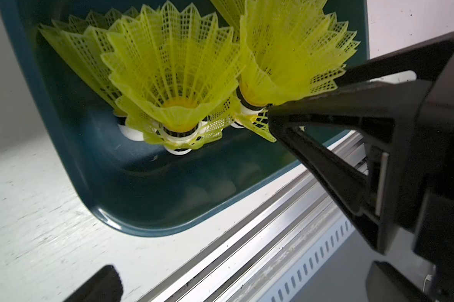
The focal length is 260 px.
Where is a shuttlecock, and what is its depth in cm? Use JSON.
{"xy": [173, 62], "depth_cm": 14.4}
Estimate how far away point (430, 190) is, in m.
0.080
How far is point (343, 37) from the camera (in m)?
0.186
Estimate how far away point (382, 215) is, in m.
0.098
